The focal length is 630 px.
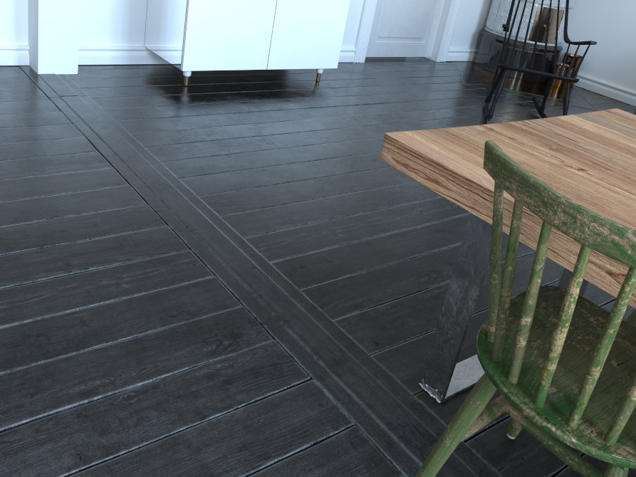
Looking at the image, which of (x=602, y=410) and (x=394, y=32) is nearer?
(x=602, y=410)

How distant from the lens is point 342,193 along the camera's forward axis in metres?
2.77

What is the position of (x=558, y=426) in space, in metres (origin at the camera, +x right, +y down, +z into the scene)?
(0.38, 0.30, 1.05)

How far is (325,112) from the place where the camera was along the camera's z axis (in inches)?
149

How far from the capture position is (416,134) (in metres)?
1.36

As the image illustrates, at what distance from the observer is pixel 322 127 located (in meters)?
3.51

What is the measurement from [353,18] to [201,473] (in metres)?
4.22

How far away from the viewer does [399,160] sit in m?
1.31

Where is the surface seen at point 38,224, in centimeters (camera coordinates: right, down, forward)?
(-94, -5, 211)

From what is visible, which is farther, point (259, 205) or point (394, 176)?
point (394, 176)

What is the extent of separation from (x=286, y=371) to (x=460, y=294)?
0.50 metres

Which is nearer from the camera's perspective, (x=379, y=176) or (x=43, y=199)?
(x=43, y=199)

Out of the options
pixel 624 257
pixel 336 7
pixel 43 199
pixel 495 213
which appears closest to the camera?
pixel 624 257

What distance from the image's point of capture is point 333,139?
3.37 m

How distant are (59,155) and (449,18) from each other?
13.4 feet

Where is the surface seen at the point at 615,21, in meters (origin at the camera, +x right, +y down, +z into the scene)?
(2.65, -1.92, 5.45)

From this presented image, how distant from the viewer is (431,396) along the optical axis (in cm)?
172

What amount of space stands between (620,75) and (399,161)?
200 inches

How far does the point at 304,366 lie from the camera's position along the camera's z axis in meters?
1.74

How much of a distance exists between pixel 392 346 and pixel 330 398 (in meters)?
0.32

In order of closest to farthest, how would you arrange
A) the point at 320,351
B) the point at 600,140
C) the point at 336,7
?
1. the point at 600,140
2. the point at 320,351
3. the point at 336,7

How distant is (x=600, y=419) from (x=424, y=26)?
4984 mm

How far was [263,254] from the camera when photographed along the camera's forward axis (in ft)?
7.23
